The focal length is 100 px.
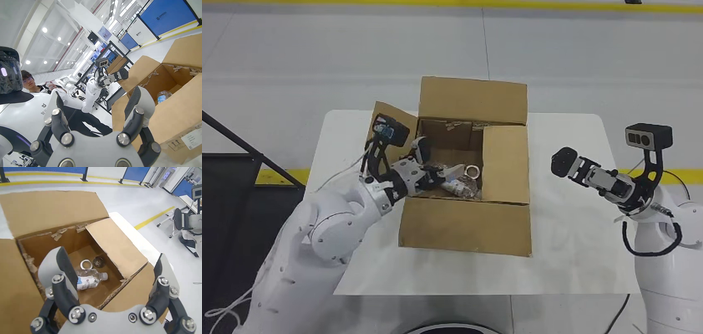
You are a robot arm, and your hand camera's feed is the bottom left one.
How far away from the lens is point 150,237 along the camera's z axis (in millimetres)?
1941

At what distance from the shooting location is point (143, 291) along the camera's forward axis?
248mm

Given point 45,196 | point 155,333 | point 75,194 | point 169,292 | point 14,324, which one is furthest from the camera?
point 75,194

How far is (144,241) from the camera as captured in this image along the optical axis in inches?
25.39

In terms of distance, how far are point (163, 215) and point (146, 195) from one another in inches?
42.12

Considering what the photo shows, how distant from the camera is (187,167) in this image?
3410 mm

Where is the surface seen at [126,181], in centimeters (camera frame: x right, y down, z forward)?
(87.1, -235.4, 314.7)

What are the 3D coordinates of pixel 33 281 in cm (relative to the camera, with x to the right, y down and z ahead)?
(-13.0, 5.9, 19.6)

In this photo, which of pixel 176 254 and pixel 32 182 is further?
pixel 176 254

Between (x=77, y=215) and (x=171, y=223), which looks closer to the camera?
(x=77, y=215)

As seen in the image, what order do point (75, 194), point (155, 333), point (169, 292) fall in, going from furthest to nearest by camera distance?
point (75, 194), point (169, 292), point (155, 333)

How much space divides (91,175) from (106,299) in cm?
279.8

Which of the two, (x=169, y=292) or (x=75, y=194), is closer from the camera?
(x=169, y=292)

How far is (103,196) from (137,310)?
2.540 meters

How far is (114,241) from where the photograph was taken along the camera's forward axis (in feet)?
1.092

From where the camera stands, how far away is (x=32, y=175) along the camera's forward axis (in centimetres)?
167.2

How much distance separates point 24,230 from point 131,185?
160.00 inches

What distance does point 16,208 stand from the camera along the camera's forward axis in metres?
0.246

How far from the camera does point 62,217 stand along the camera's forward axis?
293 millimetres

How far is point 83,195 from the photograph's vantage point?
361 millimetres

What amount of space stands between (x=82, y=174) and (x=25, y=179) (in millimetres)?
1106

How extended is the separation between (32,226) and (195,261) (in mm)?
2891

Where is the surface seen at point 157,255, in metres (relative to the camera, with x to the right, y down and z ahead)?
(0.385, 0.033, 0.614)
